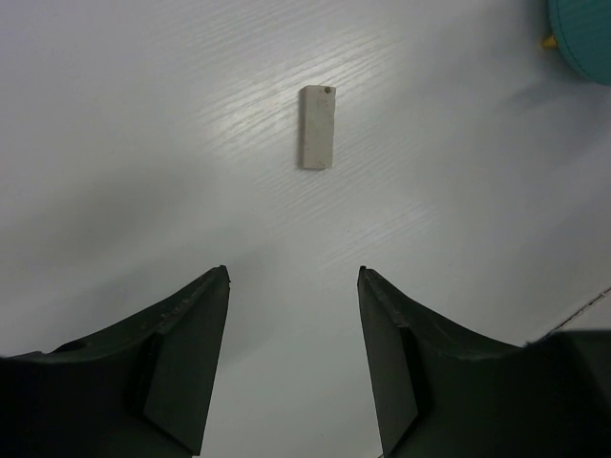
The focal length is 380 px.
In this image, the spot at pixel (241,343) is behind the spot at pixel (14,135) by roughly 6 cm.
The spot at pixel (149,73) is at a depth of 22 cm.
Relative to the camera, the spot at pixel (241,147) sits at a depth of 25 cm.
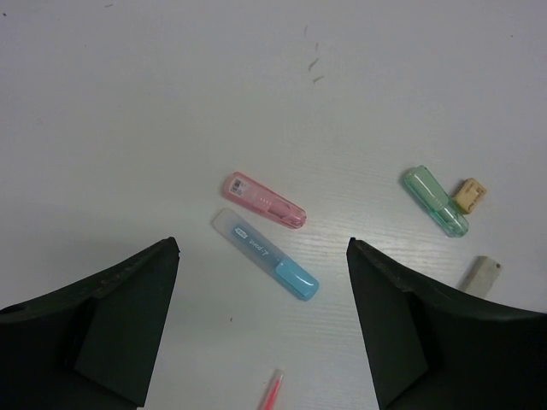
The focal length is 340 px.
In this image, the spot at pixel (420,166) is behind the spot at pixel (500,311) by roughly 27 cm.
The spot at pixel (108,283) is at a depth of 9 cm.
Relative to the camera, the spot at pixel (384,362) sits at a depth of 10 cm.
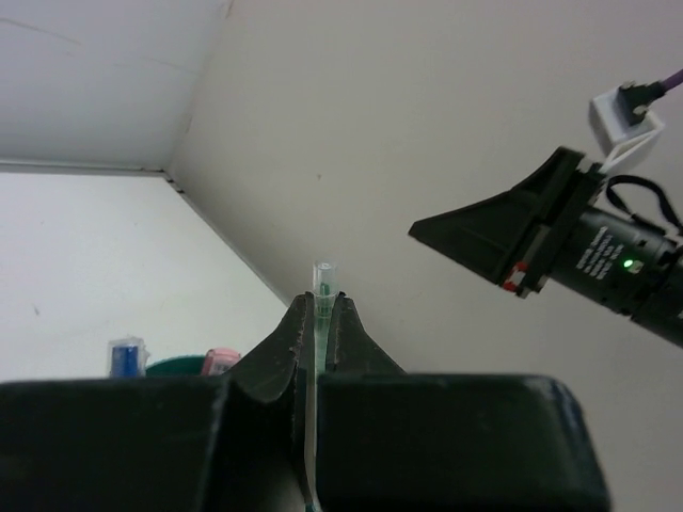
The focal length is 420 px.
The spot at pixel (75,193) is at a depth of 52 cm.
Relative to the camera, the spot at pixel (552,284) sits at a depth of 47 cm.
